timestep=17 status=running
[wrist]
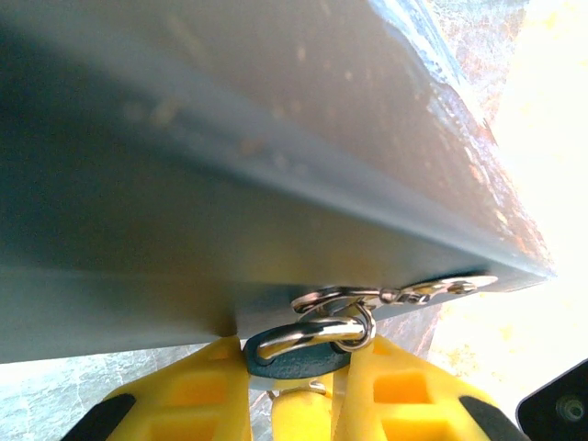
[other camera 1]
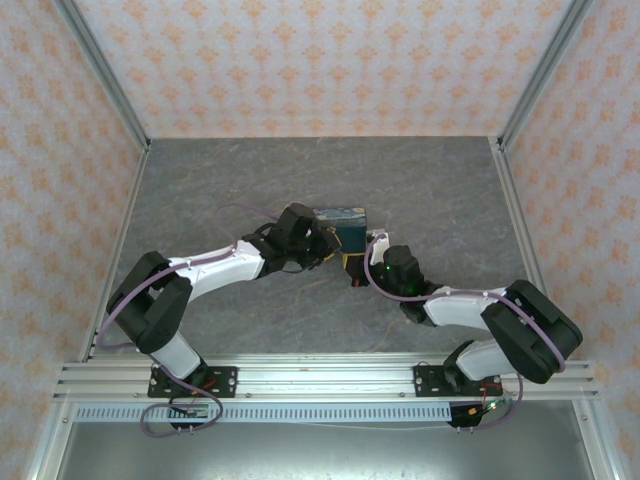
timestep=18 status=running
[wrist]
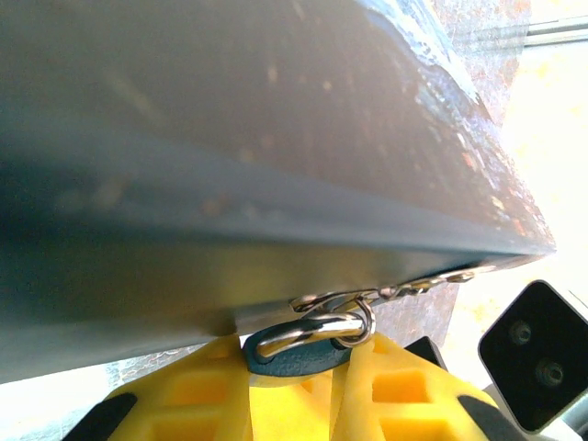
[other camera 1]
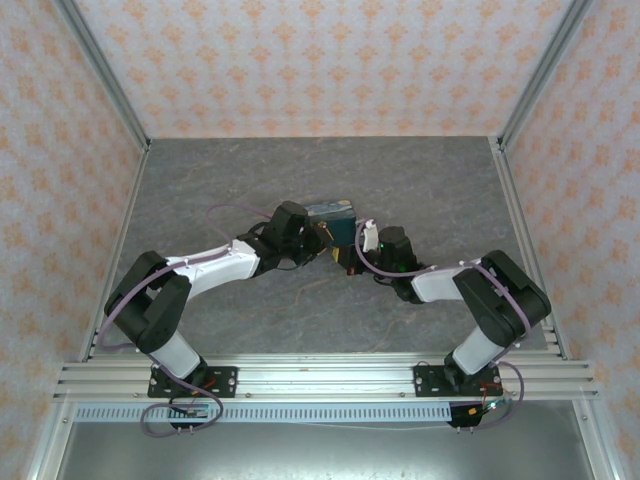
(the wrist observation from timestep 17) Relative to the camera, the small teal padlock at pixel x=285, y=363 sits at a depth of 7.2 centimeters.
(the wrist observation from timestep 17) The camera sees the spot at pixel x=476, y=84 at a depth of 42.9 centimeters.
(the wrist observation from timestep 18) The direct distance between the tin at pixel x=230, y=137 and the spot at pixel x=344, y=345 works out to 5.3 centimeters.
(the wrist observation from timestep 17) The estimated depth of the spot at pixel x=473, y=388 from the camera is 6.6 centimeters.
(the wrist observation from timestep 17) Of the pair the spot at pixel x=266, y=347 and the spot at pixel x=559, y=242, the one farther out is the spot at pixel x=559, y=242.
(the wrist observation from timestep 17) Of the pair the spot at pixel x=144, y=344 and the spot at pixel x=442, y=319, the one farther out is the spot at pixel x=442, y=319.
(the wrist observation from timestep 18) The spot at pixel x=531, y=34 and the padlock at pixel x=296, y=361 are 76.1 centimeters apart.
